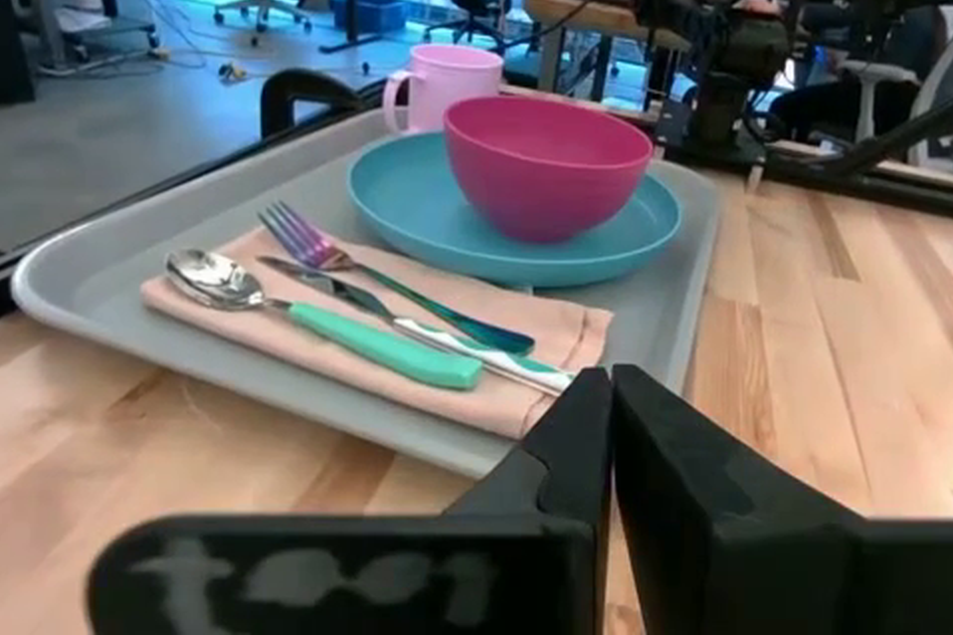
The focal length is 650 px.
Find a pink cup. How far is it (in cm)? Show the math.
Position in the image: (454, 74)
Opposite edges: (384, 88), (498, 88)
Size in the image = 498 − 384 = 114 px
Physical size ≈ 10.8 cm
Depth = focal length × physical size ÷ size in the image = 650 × 10.8 ÷ 114 = 61.6 cm
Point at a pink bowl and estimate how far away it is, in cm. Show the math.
Position in the image: (546, 188)
Opposite edges: (449, 156), (636, 187)
Size in the image = √((636 − 449)² + (187 − 156)²) = 190 px
Physical size ≈ 12.8 cm
Depth = focal length × physical size ÷ size in the image = 650 × 12.8 ÷ 190 = 43.8 cm
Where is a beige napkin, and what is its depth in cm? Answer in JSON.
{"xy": [502, 407], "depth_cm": 31.1}
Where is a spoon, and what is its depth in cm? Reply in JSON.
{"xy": [209, 277], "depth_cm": 35.9}
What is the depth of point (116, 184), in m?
2.424
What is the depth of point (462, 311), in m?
0.387
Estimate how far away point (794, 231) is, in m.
0.594
